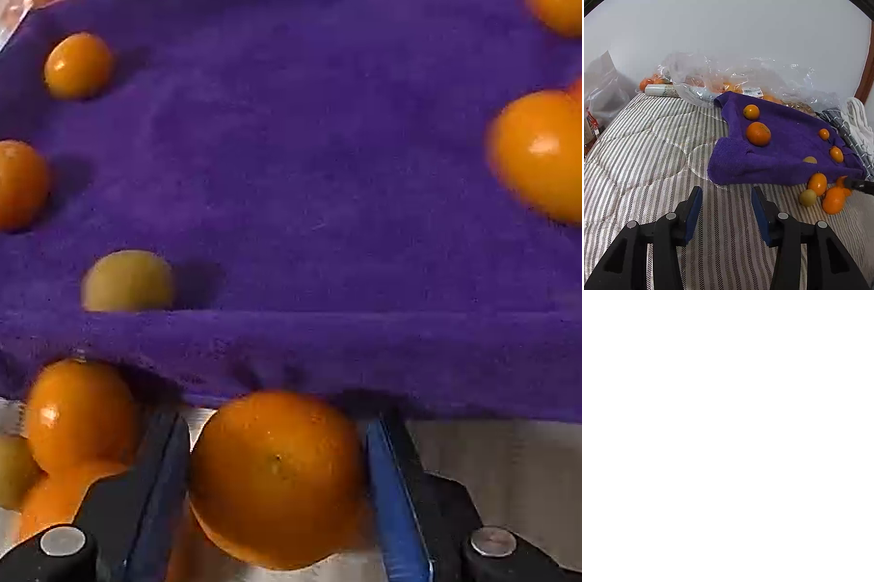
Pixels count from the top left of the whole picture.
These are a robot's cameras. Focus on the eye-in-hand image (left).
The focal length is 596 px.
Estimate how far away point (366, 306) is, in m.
0.16
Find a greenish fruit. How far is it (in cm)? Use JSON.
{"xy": [126, 281], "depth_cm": 16.8}
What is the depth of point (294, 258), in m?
0.18
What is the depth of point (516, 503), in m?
0.12
